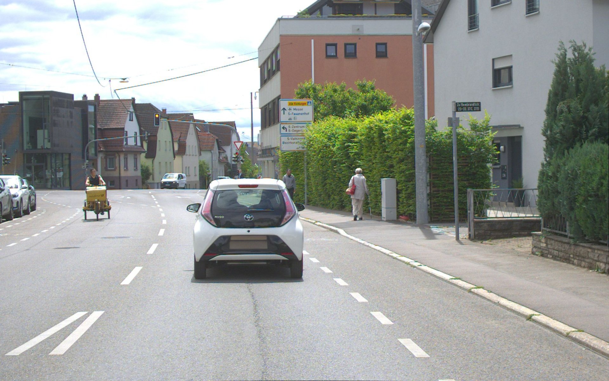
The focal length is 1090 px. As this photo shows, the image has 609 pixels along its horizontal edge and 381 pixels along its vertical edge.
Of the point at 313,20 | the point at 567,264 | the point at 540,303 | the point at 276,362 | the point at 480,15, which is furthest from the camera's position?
the point at 313,20

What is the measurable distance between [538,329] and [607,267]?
4863 millimetres

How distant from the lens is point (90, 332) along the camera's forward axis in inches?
419

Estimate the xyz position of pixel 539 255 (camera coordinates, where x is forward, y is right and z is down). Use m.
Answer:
(18.80, 4.10, 1.19)

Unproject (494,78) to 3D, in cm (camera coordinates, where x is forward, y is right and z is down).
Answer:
(3895, 690, -384)

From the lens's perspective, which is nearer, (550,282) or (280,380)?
(280,380)

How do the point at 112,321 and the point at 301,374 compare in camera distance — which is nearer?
the point at 301,374

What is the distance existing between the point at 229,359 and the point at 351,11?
60129 mm

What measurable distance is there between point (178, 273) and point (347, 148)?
21.7 meters

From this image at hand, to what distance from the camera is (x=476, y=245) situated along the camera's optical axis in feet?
73.2

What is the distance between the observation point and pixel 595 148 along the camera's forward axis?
16.9 meters

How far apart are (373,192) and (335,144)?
7.99 metres

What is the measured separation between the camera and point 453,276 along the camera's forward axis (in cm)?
1607

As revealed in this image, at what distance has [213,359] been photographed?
29.8 feet

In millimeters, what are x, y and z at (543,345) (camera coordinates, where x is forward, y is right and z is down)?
(9822, 2181, 1422)

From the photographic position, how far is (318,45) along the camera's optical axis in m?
64.2

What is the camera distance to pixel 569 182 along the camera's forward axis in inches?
676

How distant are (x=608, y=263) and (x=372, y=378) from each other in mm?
7960

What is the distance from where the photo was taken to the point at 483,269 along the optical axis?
16.9m

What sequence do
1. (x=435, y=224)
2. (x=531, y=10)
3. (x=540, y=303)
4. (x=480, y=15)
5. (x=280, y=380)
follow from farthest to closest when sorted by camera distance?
(x=480, y=15)
(x=531, y=10)
(x=435, y=224)
(x=540, y=303)
(x=280, y=380)

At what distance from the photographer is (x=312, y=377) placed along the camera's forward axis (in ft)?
26.8

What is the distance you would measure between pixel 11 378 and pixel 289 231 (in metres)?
7.34

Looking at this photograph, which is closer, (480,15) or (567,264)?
(567,264)
